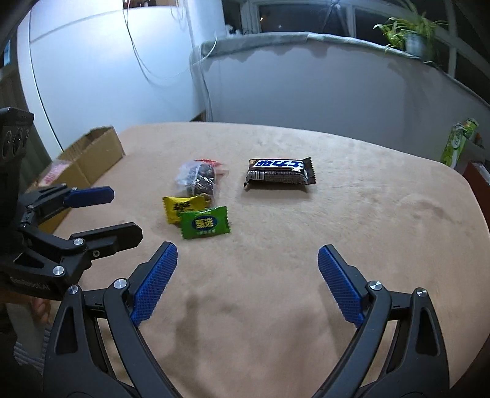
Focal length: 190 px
Suppose two grippers wait at opposite side edges of the image. Which one, right or left, has the longer reach to the cardboard box located at <99, 149>?
A) right B) left
-> A
Could the gripper sweep through the whole right half of the photo and hit the part of the cardboard box located at <99, 149>?
A) no B) yes
-> A
